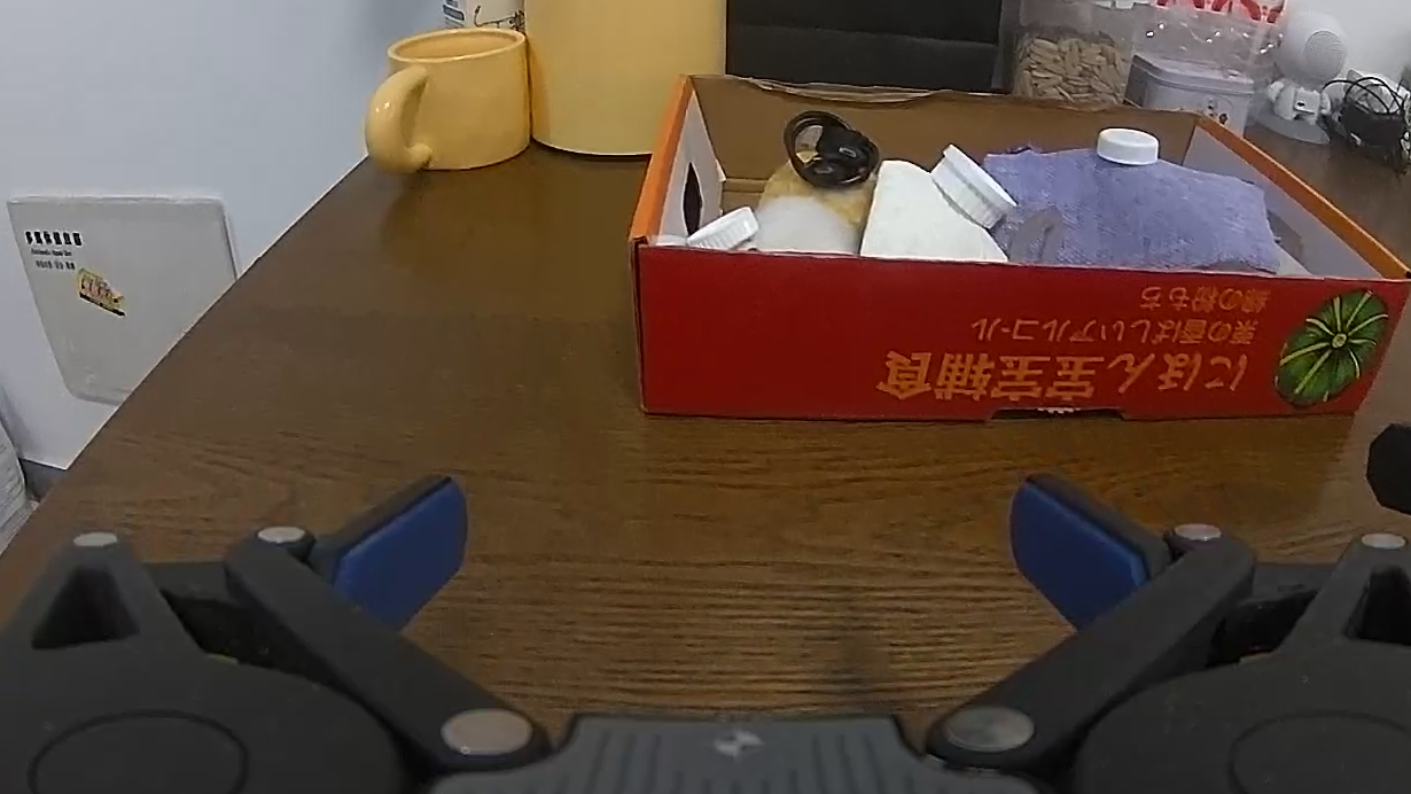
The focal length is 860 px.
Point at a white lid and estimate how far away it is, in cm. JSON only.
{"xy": [959, 174], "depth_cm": 36.3}
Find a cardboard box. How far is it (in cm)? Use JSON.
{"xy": [735, 335], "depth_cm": 29.5}
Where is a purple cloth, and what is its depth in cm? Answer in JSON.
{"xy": [1162, 216], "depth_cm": 32.7}
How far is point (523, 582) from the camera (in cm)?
24.2
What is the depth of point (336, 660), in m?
0.067
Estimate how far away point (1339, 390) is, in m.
0.309
